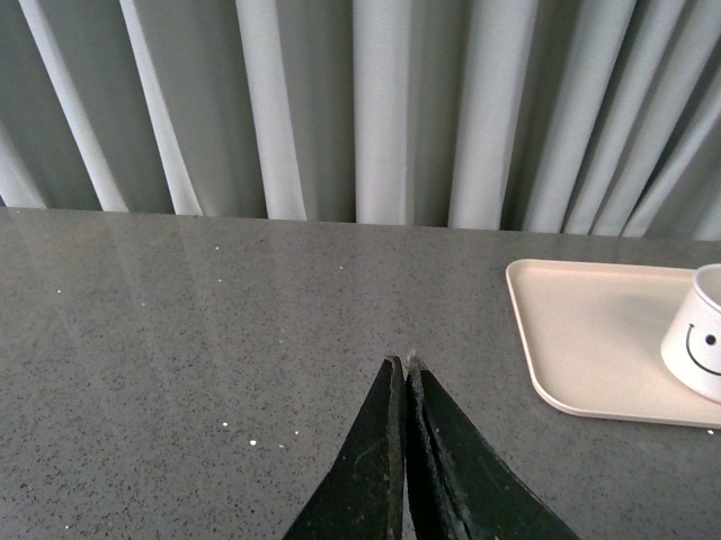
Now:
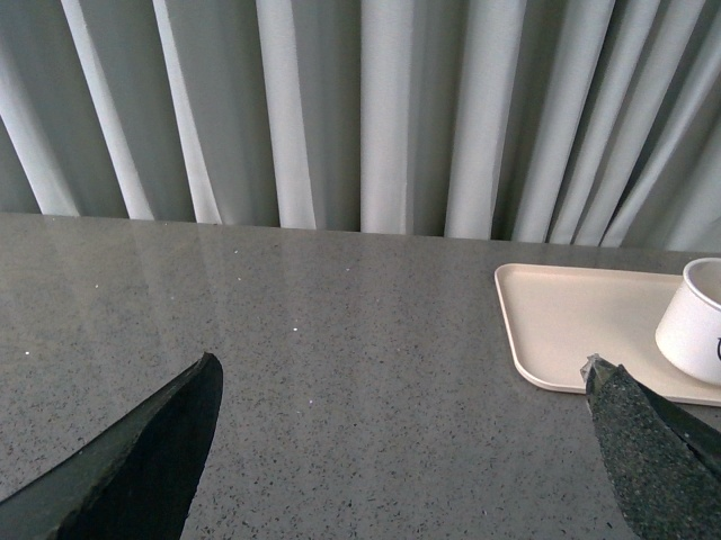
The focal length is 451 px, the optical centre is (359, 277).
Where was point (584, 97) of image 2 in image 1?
[609, 68]
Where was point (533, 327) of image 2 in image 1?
[551, 336]
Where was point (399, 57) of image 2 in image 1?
[396, 24]
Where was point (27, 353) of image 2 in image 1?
out of view
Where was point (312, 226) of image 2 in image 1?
[302, 217]
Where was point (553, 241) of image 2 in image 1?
[569, 231]
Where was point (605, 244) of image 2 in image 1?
[627, 234]
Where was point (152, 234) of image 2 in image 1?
[125, 228]
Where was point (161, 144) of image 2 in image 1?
[132, 127]
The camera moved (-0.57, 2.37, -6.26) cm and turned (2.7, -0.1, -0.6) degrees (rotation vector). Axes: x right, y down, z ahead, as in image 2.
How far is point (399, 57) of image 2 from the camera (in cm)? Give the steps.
In image 1: (396, 24)
Lens distortion: small
Corrected for the turn = (396, 24) rotated by (-2.7, 0.1, 0.6) degrees = (398, 52)
Shift in y = 52 − 57 = -5 px, too small to triangulate
Depth ≈ 54.8 cm
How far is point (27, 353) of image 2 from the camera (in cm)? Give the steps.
In image 1: out of view, so can't triangulate
Depth ≈ 45.4 cm
